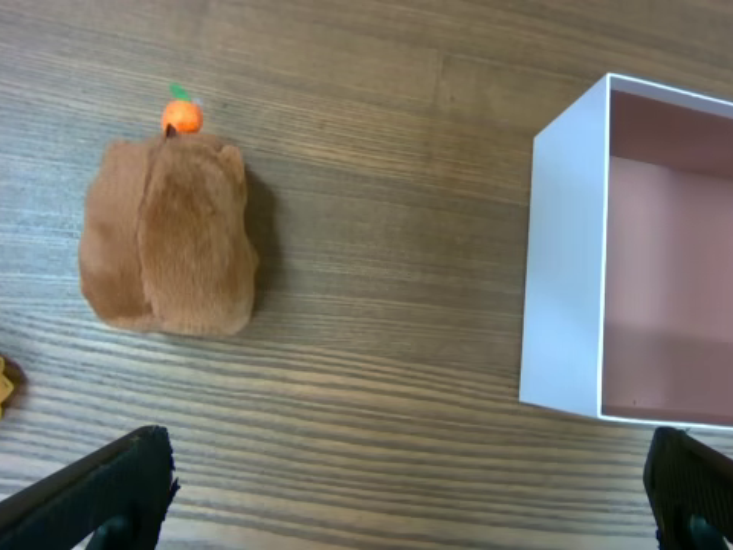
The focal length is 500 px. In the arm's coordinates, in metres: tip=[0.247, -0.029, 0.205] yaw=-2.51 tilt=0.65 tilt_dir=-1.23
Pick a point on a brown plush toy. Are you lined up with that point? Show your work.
Brown plush toy: pixel (168, 257)
Spot straight below the gripper: (333, 386)
Offset right in the image ≈ -0.081 m
Offset up in the image ≈ 0.060 m
Image right, in the arm's axes = (cos(yaw), sin(yaw)) = (cos(-2.51), sin(-2.51)) = (-0.807, -0.590)
Image up, in the arm's axes = (-sin(yaw), cos(yaw)) = (0.590, -0.807)
Move = offset right × image right + offset up × image up = -0.081 × (-0.807, -0.590) + 0.060 × (0.590, -0.807) = (0.101, -0.001) m
Target = tip + move = (0.247, -0.029) + (0.101, -0.001) = (0.348, -0.030) m
Length of the move = √(0.101² + (-0.001)²) = 0.101 m
Lined up (within 0.02 m)? 0.101 ≥ 0.02, so no
